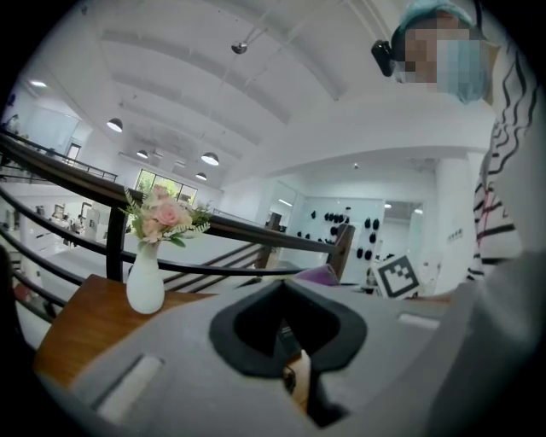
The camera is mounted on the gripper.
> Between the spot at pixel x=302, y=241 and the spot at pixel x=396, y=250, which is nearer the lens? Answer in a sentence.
That's the spot at pixel x=302, y=241.
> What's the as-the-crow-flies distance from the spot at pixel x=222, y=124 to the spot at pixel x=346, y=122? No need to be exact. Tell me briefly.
3.7 meters
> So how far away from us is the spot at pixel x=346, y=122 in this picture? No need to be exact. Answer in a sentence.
I'd estimate 1.6 meters.
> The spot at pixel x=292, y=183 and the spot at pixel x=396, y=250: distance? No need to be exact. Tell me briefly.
Straight line: 4.3 meters.
